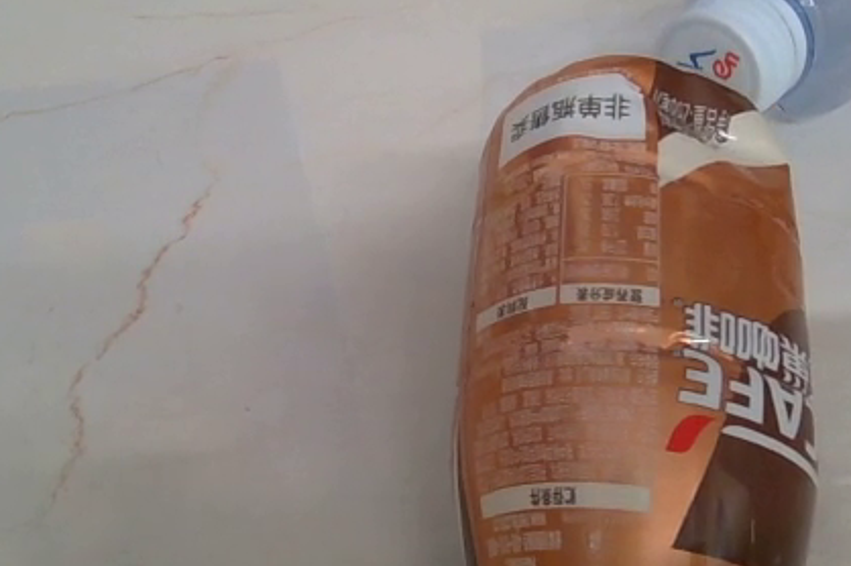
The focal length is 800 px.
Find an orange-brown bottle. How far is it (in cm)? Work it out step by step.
Position in the image: (630, 485)
Edge pixels: (459, 433), (811, 433)
Span in pixels = 811 - 459 = 352 px
Real span ~ 5.2 cm
Depth = focal length * real span / span in pixels = 800 * 5.2 / 352 = 11.8 cm
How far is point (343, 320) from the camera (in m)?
0.195
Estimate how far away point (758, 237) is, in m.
0.130
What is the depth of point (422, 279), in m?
0.201
